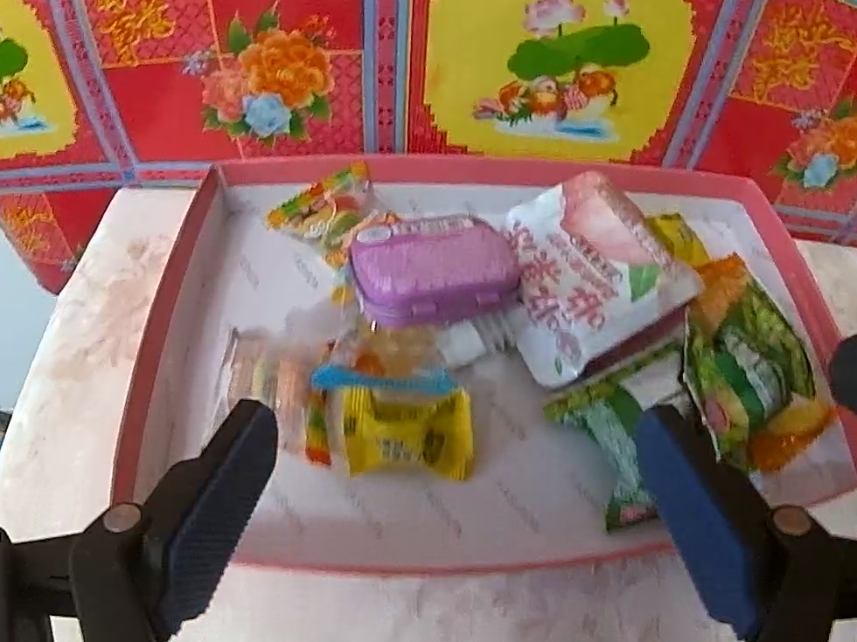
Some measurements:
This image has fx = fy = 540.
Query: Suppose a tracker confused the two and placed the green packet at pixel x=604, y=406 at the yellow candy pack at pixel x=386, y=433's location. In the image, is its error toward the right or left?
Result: left
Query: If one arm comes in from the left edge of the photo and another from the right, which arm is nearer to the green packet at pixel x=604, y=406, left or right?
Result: right
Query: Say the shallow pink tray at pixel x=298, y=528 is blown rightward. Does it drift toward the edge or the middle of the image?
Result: the middle
